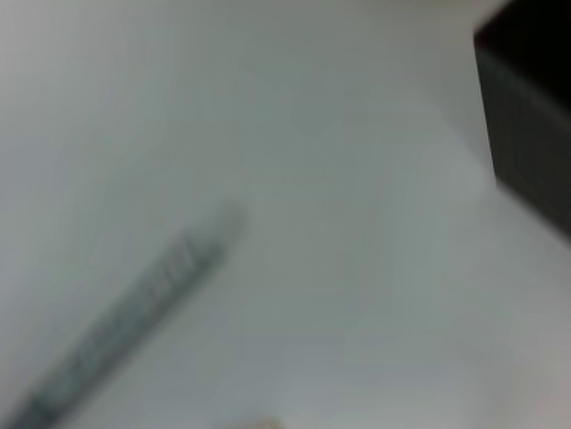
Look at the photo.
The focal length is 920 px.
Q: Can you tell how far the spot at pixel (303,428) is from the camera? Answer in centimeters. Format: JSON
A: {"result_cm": 30.1}
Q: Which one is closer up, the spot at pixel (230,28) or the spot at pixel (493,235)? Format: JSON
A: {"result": "spot at pixel (493,235)"}
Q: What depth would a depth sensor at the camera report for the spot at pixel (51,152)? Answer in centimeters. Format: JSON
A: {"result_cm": 35.8}
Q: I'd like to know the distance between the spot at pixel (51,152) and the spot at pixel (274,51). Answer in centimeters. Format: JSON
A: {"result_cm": 9.5}
